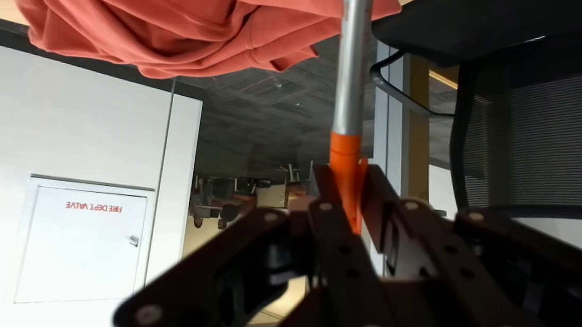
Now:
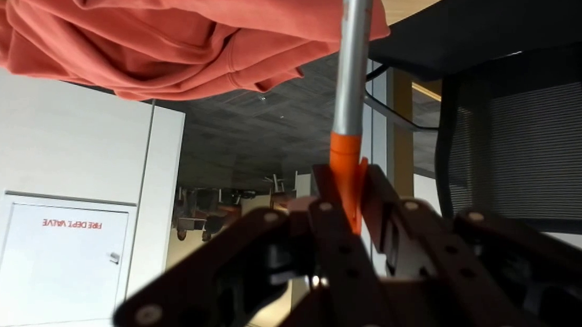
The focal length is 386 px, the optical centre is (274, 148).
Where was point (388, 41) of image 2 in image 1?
[402, 24]
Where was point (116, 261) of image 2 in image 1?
[136, 244]
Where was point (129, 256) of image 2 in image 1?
[148, 240]
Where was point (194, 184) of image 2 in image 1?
[210, 173]
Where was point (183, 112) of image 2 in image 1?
[201, 100]
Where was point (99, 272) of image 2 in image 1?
[119, 254]
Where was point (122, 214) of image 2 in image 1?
[141, 198]
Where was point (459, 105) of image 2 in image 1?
[476, 94]
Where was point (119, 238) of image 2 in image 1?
[138, 221]
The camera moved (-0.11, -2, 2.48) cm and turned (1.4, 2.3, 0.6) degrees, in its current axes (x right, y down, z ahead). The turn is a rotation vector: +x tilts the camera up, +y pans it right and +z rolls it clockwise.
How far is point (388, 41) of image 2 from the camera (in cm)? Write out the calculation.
Match in image 1: (402, 24)
Lens distortion: small
With the camera's turn undone = (402, 24) rotated by (-1.4, -2.3, -0.6) degrees = (383, 35)
Parallax in y = 35 - 41 = -6 px, too small to triangulate
Estimated depth ≈ 100.4 cm
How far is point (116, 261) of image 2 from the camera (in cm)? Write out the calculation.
Match in image 1: (136, 244)
Lens distortion: small
With the camera's turn undone = (136, 244) rotated by (-1.4, -2.3, -0.6) degrees = (118, 257)
Parallax in y = 257 - 261 = -4 px, too small to triangulate
Estimated depth ≈ 254.2 cm
